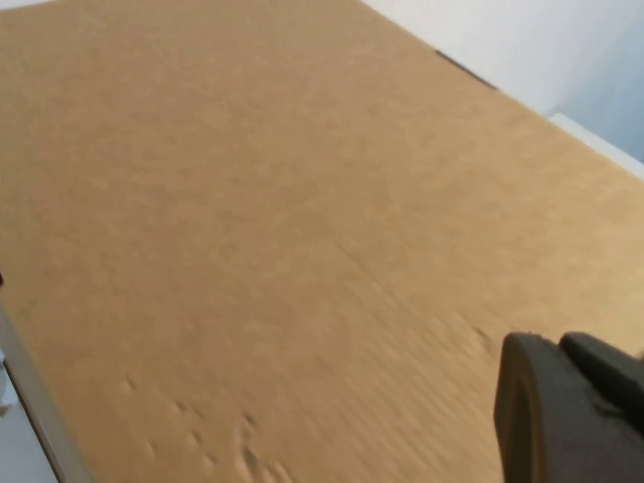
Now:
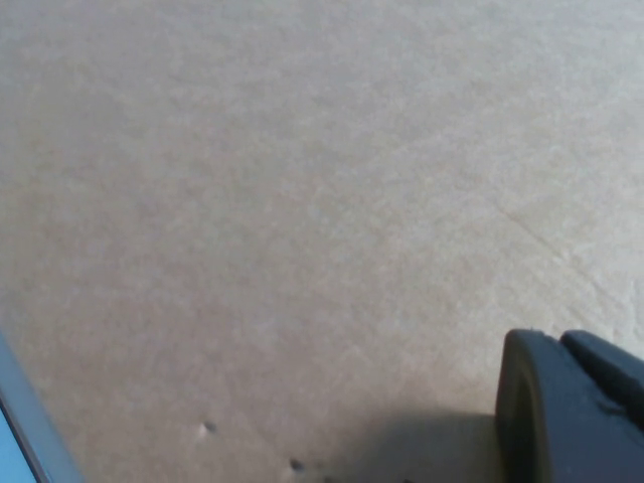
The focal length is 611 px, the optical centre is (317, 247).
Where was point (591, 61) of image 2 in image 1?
[440, 143]
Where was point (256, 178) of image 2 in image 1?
[180, 233]
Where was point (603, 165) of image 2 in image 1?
[425, 219]
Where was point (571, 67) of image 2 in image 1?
[423, 149]
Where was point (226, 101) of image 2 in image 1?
[167, 182]
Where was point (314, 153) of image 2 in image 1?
[222, 216]
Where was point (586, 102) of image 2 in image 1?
[427, 174]
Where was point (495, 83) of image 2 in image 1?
[362, 162]
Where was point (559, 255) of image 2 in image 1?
[377, 279]
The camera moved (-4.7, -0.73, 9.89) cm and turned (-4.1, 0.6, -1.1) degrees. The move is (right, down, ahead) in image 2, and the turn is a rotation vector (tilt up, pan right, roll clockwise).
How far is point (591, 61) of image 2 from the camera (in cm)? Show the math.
Same point in image 1: (440, 143)
Lens distortion: small
With the camera's turn undone = (440, 143) rotated by (4.1, -0.6, 1.1) degrees = (438, 100)
Disparity in x = 438 - 591 = -153 px
Pixels from centre = 438 - 317 = 121 px
Depth = (focal length · move right - pixels from centre · move ahead) / disparity = (611 · (-4.7) - 121 · 9.89) / (-153) = (-2871.7 - 1196.69) / (-153) = -4068.39 / (-153) = 26.6 cm
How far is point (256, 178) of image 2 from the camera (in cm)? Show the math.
Same point in image 1: (180, 233)
Lens distortion: small
With the camera's turn undone = (180, 233) rotated by (4.1, -0.6, 1.1) degrees = (173, 186)
Disparity in x = 173 - 256 = -83 px
Pixels from centre = 173 - 317 = -144 px
Depth = (focal length · move right - pixels from centre · move ahead) / disparity = (611 · (-4.7) - (-144) · 9.89) / (-83) = (-2871.7 - (-1424.16)) / (-83) = -1447.54 / (-83) = 17.4 cm
